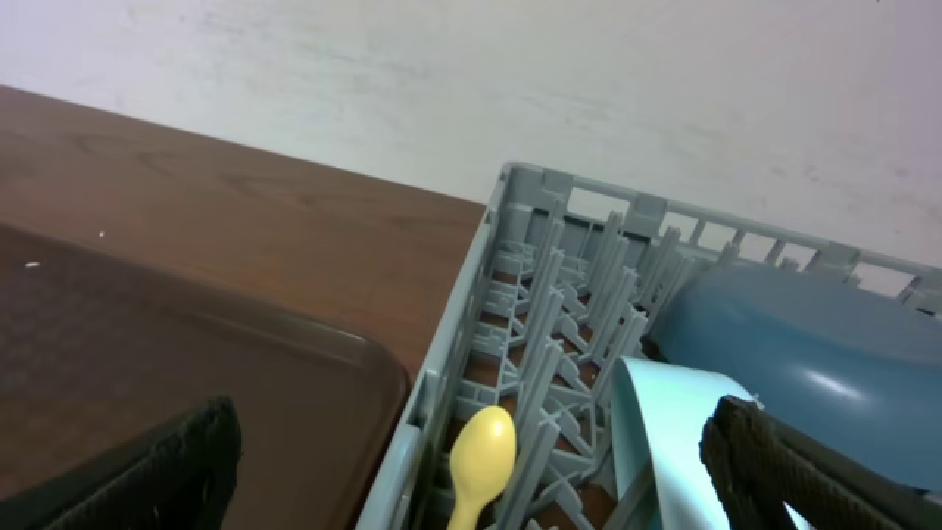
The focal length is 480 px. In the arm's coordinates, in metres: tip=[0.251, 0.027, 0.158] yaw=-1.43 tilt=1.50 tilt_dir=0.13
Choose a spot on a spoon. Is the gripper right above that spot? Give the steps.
Spoon: at (483, 451)
Where the gripper would land: below the image
Error right in the image ≈ 0.027 m
Error up in the image ≈ 0.100 m
Image right, in the arm's axes = (cos(yaw), sin(yaw)) = (cos(-1.43), sin(-1.43)) = (0.140, -0.990)
Image up, in the arm's axes = (-sin(yaw), cos(yaw)) = (0.990, 0.140)
Move = error right × image right + error up × image up = 0.027 × (0.140, -0.990) + 0.100 × (0.990, 0.140) = (0.103, -0.013) m
Target = tip + move = (0.251, 0.027) + (0.103, -0.013) = (0.354, 0.014) m
Length of the move = √(0.103² + (-0.013)²) = 0.104 m
Lined up (within 0.02 m)? 0.104 ≥ 0.02, so no
